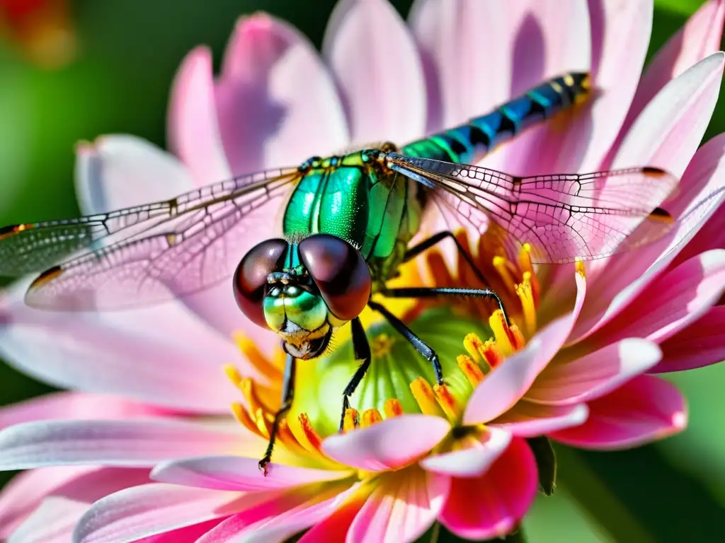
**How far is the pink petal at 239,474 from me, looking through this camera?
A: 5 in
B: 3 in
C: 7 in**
A

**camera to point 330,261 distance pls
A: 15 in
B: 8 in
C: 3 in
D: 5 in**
D

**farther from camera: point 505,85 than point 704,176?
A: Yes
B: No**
A

